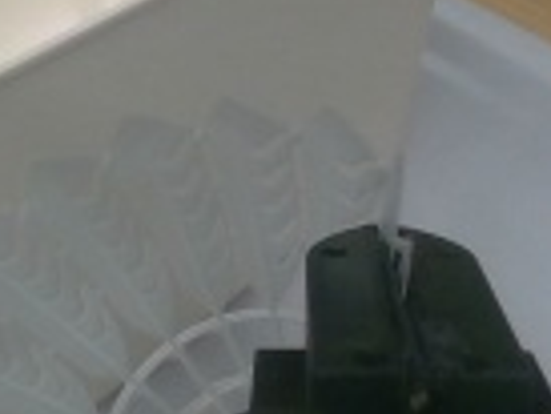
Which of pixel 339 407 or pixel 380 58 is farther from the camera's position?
pixel 380 58

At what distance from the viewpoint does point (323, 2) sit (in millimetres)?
222

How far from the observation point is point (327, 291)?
0.094 meters

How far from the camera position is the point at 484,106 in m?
0.373

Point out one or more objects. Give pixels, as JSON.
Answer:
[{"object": "shuttlecock", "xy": [110, 351]}]

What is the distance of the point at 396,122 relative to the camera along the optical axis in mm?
307

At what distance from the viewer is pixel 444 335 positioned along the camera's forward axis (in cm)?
8.5

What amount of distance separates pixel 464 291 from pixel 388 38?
178 mm

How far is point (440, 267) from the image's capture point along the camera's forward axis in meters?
0.104

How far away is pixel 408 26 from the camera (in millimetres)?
270

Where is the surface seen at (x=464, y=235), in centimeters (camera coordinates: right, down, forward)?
(7.1, 1.1, 32.5)

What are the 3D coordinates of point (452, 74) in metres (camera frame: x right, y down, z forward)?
(0.078, -0.058, 0.387)

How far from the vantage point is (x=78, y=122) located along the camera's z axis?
0.180 m

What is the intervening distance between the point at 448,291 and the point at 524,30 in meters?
0.341

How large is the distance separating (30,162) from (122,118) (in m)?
0.024

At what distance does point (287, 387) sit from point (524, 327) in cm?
22.7
